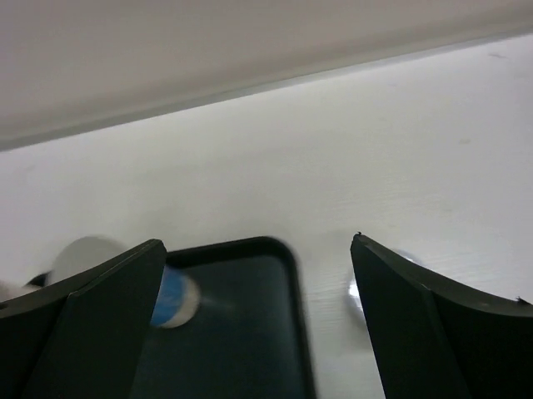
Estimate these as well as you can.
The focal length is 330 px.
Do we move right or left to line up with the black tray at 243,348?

left

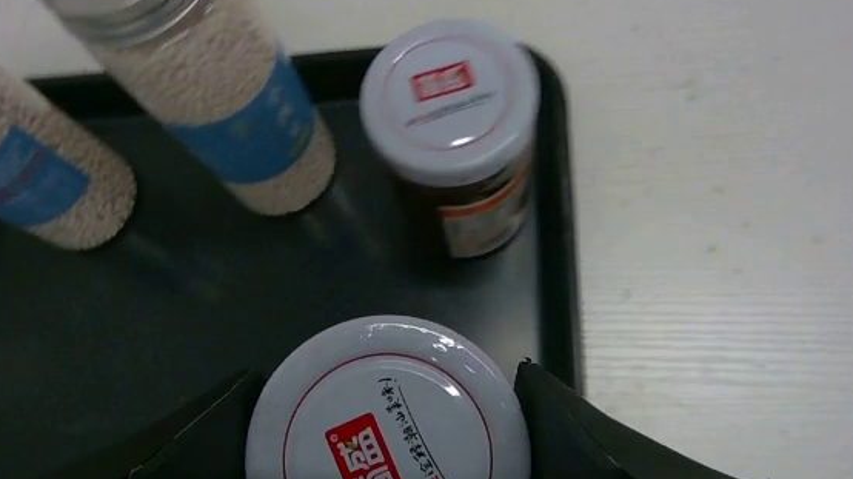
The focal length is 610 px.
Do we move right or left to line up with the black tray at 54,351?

left

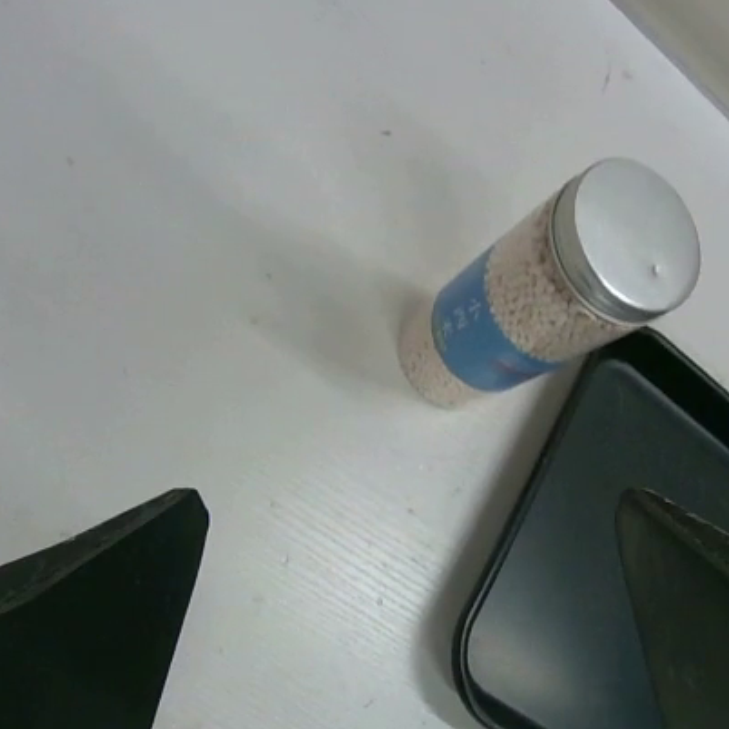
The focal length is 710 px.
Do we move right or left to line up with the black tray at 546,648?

right

